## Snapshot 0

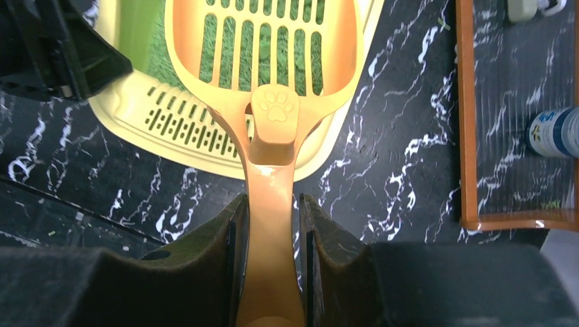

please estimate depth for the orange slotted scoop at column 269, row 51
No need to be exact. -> 0.17 metres.
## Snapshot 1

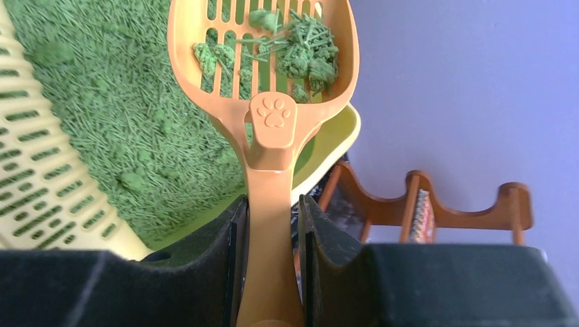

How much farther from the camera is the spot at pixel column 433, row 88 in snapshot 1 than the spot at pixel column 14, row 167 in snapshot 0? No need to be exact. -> 0.16 metres.
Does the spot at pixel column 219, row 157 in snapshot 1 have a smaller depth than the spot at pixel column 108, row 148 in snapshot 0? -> Yes.
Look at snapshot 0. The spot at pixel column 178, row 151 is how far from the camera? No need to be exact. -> 0.32 metres.
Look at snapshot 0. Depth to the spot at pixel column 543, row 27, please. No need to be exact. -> 0.42 metres.
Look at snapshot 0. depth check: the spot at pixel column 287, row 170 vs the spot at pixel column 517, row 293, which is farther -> The spot at pixel column 287, row 170.
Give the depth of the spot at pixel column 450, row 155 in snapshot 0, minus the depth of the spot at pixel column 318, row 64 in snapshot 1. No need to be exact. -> 0.25 metres.
